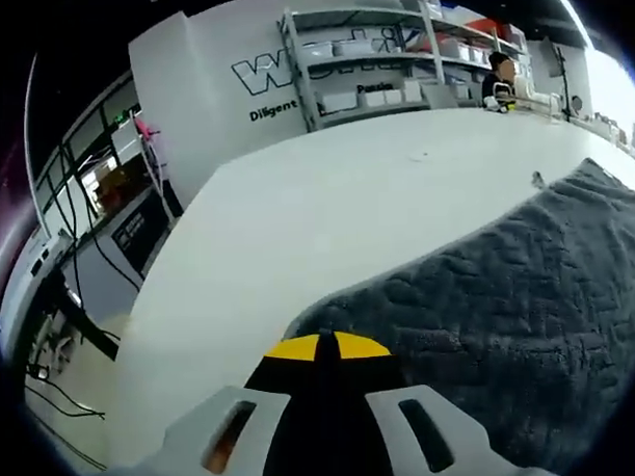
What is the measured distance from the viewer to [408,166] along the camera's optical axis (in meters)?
0.302

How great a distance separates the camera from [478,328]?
0.277ft

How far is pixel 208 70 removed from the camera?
168.2cm

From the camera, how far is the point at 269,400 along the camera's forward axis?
57mm

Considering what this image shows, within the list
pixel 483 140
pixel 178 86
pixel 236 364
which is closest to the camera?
pixel 236 364

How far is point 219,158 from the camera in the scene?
7.299 feet

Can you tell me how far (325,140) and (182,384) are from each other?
0.650 meters

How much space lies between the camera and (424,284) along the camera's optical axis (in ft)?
0.393

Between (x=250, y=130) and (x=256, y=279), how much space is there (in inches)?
98.06

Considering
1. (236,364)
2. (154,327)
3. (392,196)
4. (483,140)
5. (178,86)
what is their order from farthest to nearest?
(178,86)
(483,140)
(392,196)
(154,327)
(236,364)

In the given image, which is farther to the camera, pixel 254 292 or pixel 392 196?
pixel 392 196

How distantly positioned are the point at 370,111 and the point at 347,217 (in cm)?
228.6

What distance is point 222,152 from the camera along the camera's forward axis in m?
2.211

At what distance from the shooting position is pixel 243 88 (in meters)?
1.953

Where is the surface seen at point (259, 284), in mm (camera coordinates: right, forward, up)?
(-50, 182, -39)

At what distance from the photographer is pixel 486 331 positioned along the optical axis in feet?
0.267

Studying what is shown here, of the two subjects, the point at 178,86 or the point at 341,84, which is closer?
the point at 178,86

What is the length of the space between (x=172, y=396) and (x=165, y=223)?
2.543 m

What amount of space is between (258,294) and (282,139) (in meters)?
2.540

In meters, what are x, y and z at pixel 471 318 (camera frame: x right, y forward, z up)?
(0.082, 0.091, -0.043)

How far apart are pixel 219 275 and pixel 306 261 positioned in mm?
93

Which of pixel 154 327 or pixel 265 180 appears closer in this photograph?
pixel 154 327

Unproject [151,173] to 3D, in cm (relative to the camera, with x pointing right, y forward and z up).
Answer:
(-177.5, 177.8, 69.1)
